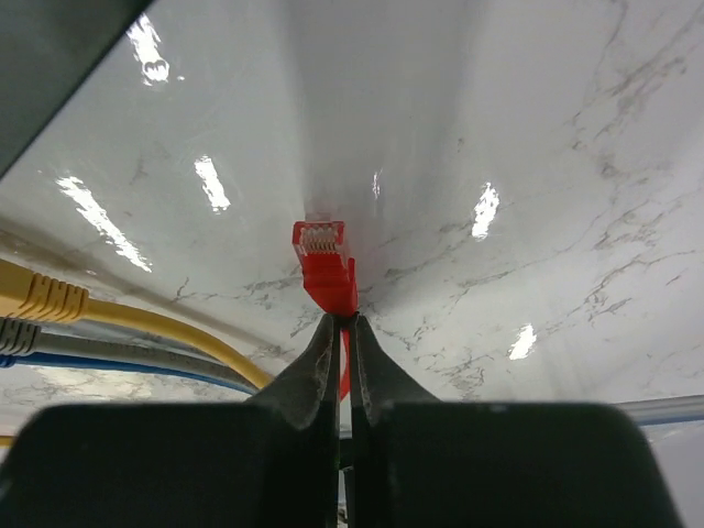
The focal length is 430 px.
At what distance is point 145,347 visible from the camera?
162 mm

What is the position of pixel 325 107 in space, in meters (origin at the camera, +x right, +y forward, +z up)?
(-0.005, 0.080, 0.029)

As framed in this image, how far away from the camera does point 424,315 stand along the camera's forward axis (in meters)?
0.158

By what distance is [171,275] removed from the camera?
12.3 centimetres

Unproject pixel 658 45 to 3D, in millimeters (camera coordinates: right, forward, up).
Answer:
(54, 75, 39)

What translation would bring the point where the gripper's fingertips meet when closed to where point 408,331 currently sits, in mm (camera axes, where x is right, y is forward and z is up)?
(25, 21, -6)

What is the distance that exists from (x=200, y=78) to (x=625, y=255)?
0.431 feet

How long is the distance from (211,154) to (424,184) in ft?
0.154

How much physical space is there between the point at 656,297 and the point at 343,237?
13.1cm

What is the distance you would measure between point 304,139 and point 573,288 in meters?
0.114

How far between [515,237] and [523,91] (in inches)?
1.93

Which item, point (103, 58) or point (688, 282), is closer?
point (103, 58)

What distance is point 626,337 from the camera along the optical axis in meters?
0.196

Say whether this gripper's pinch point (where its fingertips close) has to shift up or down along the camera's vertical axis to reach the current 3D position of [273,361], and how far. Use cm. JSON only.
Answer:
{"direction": "down", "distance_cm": 2.1}

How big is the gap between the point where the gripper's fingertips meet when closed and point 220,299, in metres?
0.042

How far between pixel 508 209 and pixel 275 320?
0.282 ft

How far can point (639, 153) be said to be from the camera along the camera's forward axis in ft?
0.317

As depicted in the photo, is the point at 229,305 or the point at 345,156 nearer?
the point at 345,156

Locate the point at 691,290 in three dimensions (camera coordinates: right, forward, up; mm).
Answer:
(129, 160, -10)

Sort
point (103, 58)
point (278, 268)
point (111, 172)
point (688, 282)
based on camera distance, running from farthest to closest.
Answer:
point (688, 282) → point (278, 268) → point (111, 172) → point (103, 58)

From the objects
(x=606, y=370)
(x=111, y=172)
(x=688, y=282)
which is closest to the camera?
(x=111, y=172)

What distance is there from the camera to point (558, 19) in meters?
0.069

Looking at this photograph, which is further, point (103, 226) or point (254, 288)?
point (254, 288)

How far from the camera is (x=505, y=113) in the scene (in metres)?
0.084

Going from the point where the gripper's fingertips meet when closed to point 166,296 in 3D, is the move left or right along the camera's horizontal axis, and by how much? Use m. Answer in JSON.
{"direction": "left", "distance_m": 0.054}

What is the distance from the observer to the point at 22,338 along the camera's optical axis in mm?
122

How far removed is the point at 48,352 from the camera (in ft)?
0.437
